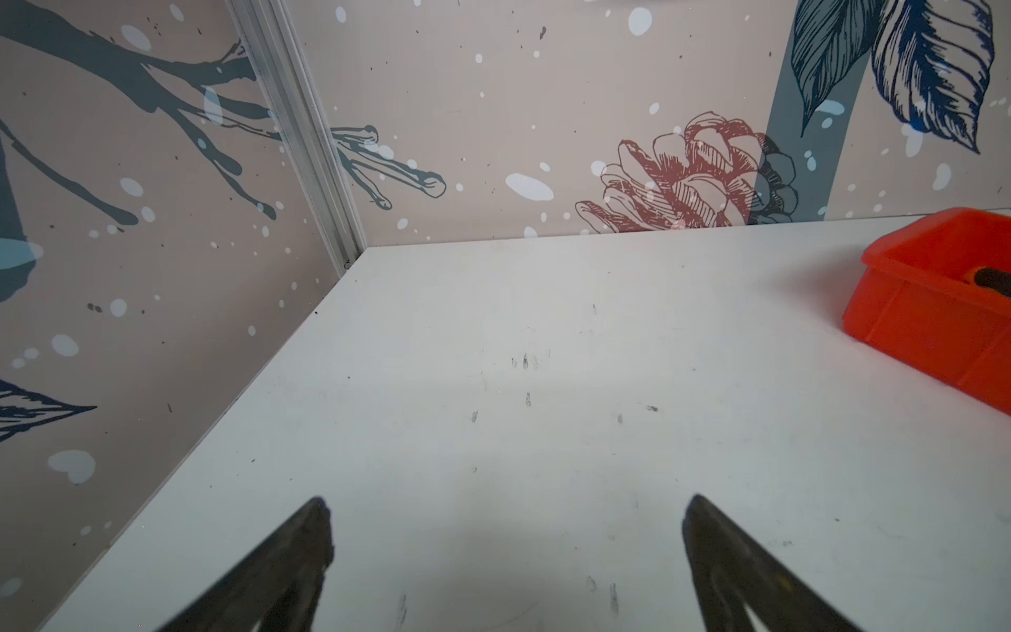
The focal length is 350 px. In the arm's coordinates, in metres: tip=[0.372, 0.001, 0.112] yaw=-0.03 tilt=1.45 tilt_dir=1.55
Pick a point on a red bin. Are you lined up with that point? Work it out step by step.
Red bin: pixel (921, 314)
Spot straight below the gripper: below the picture
Gap right in the picture ≈ 0.264 m
Gap up in the picture ≈ 0.131 m
Picture right, in the arm's axes = (cos(yaw), sin(yaw)) = (cos(-0.03), sin(-0.03)) = (1.000, -0.030)
Picture up, in the arm's axes = (-sin(yaw), cos(yaw)) = (0.030, 1.000)
Move = gap right × picture right + gap up × picture up = 0.264 × (1.000, -0.030) + 0.131 × (0.030, 1.000) = (0.268, 0.123) m
New position = tip + move = (0.372, 0.001) + (0.268, 0.123) = (0.640, 0.124) m
Distance to move = √(0.268² + 0.123²) = 0.295 m
Lined up (within 0.02 m)? 0.295 ≥ 0.02, so no
